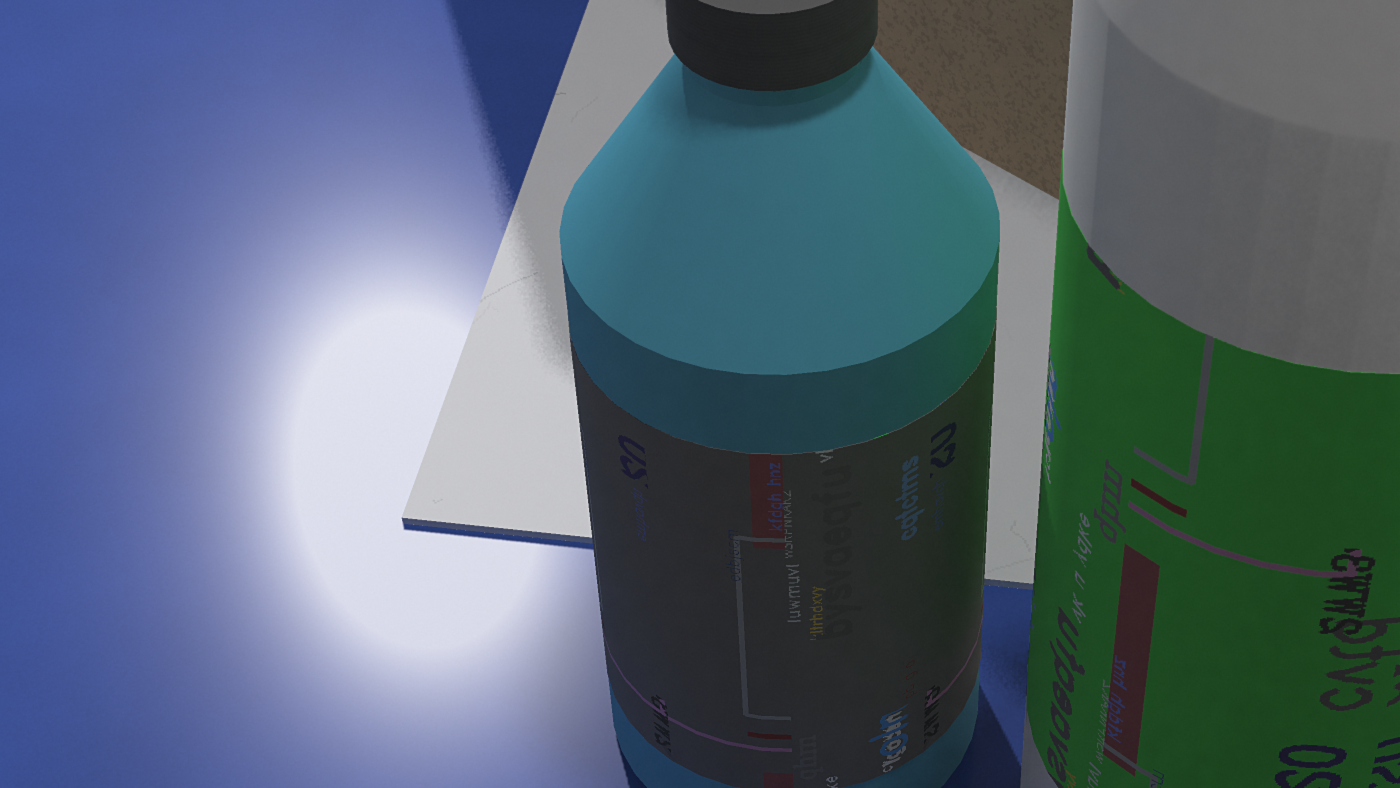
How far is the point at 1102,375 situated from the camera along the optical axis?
335mm

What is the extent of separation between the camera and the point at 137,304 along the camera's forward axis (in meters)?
0.56

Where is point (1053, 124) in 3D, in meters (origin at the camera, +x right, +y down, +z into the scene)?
(0.077, -0.058, 0.551)

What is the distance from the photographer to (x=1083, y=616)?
1.208 ft

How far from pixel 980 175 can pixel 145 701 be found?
192 millimetres

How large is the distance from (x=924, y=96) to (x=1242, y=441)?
0.27 m

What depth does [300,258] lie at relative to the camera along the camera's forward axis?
0.56 metres

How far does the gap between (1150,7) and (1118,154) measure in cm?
2.2

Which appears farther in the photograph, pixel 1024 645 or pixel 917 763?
pixel 1024 645

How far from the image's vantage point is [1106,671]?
0.37 meters

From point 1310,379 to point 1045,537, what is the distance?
2.92 inches

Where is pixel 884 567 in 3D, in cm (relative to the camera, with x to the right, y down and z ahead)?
(2.9, 2.7, 39.6)

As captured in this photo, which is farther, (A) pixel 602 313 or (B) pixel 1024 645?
(B) pixel 1024 645

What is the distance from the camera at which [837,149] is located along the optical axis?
35.8cm

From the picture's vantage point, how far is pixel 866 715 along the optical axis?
0.42 m

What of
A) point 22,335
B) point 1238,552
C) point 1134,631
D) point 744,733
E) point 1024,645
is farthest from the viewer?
point 22,335

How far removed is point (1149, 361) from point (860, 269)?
5.3cm

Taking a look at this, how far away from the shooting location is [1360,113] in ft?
0.93

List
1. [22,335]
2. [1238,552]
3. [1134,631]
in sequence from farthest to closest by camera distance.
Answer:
[22,335] > [1134,631] > [1238,552]

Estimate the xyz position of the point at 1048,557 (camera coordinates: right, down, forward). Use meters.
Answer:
(0.052, 0.024, 0.376)

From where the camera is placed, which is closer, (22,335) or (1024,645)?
(1024,645)

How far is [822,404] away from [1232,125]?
0.307ft

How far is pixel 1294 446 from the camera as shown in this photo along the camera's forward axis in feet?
1.04
